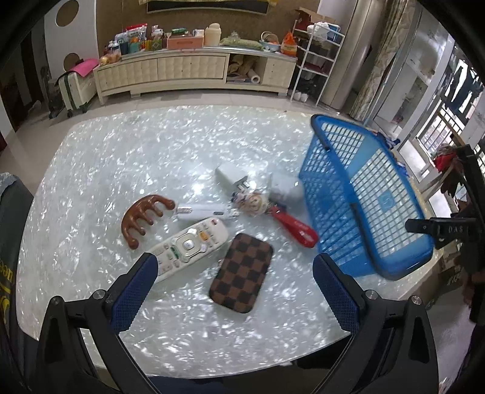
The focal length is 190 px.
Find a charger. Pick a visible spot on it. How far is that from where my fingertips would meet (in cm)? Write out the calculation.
Where the fingertips would meet: pixel (238, 250), depth ≈ 13.1 cm
Charger: pixel (233, 178), depth ≈ 31.8 cm
Forward = object depth - fingertip depth = 31.8 - 13.1 = 18.7 cm
Right of the fingertips ≈ -0.9 cm
Down from the fingertips ≈ -7.4 cm
Total distance = √(forward² + right² + down²) = √(18.7² + (-0.9)² + (-7.4)²) = 20.1 cm
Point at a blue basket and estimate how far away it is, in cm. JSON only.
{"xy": [366, 226], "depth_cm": 16.2}
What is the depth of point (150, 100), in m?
1.297
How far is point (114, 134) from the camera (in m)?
0.378
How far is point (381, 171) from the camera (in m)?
0.290
